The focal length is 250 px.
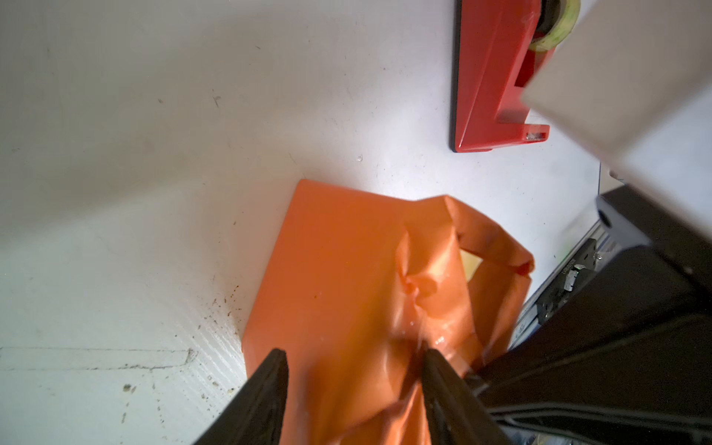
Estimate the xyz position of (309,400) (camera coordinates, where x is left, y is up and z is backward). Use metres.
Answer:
(0.016, -0.059, -0.088)

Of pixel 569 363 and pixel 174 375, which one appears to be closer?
pixel 569 363

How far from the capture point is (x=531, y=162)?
1.108 ft

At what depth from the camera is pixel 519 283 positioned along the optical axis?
0.11m

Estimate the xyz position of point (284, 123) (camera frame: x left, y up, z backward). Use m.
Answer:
(0.049, 0.065, -0.174)

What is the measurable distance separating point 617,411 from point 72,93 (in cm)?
25.0

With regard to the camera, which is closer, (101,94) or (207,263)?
(101,94)

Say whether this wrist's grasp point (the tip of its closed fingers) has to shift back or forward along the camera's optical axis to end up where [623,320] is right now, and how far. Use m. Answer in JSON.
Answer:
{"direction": "back", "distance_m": 0.018}

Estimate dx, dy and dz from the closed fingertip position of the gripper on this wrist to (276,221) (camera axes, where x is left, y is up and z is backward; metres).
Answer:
(0.057, 0.051, -0.089)

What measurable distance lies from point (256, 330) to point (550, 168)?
1.413 feet

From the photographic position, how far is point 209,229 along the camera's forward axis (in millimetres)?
163

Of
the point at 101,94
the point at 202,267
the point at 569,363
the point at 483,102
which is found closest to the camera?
the point at 569,363

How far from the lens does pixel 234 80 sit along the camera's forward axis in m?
0.16

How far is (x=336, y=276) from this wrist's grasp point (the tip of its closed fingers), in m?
0.03

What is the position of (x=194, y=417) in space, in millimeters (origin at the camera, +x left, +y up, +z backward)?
(116, -132, -179)

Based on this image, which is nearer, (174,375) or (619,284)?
(619,284)

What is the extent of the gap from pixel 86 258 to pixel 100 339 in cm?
4.7

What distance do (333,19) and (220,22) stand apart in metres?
0.08

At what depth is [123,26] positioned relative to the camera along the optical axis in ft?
0.42

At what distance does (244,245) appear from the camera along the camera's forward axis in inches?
6.93

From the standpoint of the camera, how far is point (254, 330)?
0.544 feet

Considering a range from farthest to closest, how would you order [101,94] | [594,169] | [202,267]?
[594,169] → [202,267] → [101,94]

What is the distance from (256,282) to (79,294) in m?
0.09

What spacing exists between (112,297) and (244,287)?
7.1 centimetres

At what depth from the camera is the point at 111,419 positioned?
15.5 centimetres

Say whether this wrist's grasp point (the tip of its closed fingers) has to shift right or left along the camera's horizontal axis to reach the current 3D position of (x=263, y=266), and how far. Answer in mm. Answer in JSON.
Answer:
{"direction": "left", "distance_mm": 67}

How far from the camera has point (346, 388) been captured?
0.08 metres
